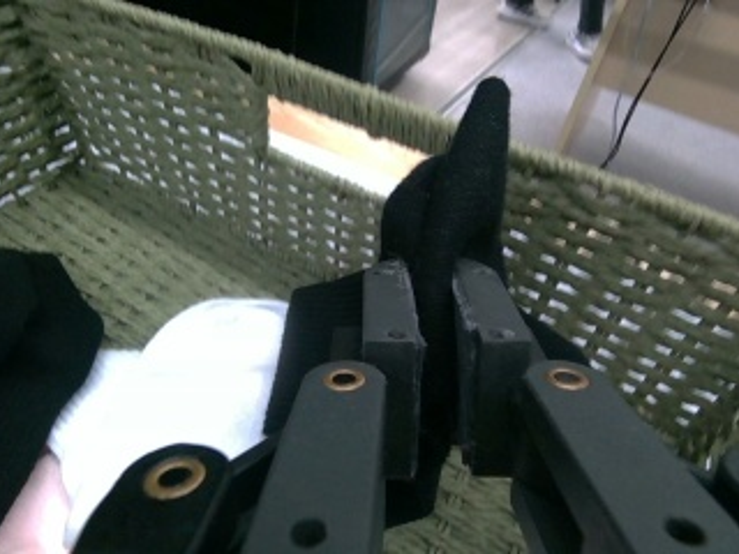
Operator: How much distance lies between the black sock at (458, 197) and the spot at pixel (647, 174), point to point (cm)? Tell me briefly.
Robot: Roughly 184.4 cm.
Operator: Depth order question: does the spot at pixel (469, 70) come after the black sock at (458, 197) going away from the camera?
Robot: Yes
Operator: What's the range from the camera to the spot at pixel (428, 458) (cm)? Tell me briefly.
Robot: I'd estimate 9.6 cm.
Operator: Please determine whether the spot at pixel (606, 222) is closer to the camera than the spot at pixel (647, 174).
Robot: Yes
Operator: Let me know the depth of the spot at pixel (442, 522). [cm] Tell me briefly.
Robot: It's about 19.5 cm away.
